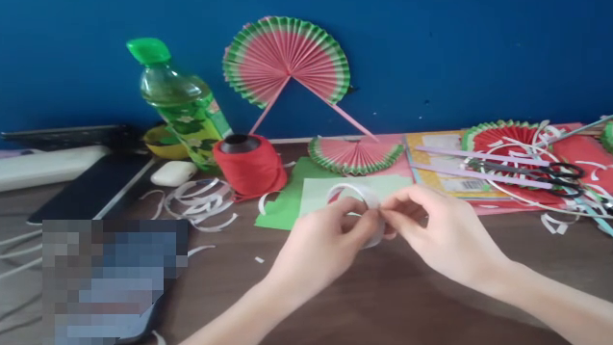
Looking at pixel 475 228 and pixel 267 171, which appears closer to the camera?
pixel 475 228

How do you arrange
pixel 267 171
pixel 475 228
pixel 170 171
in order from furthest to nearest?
pixel 170 171 → pixel 267 171 → pixel 475 228

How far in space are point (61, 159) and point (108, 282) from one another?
0.887 ft

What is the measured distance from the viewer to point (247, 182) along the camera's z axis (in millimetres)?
387

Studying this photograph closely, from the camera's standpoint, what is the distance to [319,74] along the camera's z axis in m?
0.393

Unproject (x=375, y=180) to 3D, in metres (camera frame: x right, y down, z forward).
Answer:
(0.091, 0.015, 0.393)

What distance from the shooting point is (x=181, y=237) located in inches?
14.63

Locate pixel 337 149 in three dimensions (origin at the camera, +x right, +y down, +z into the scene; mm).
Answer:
(47, -45, 450)

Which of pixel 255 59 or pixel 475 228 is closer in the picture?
pixel 475 228

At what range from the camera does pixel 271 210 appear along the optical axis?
0.386 metres

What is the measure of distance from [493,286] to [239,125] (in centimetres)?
86.2

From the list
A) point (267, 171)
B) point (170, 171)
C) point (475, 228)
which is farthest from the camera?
point (170, 171)

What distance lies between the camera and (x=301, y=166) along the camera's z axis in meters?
0.448

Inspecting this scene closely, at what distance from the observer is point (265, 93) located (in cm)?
42.2

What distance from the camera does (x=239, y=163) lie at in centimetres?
36.2

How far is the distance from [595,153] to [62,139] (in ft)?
2.390

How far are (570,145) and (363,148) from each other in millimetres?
301

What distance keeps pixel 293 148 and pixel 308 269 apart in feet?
0.960

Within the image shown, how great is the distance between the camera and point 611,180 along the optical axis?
1.026 feet

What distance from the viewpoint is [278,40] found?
1.198ft

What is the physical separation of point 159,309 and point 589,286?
40.1 centimetres

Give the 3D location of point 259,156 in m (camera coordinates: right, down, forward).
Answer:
(-0.049, -0.023, 0.368)
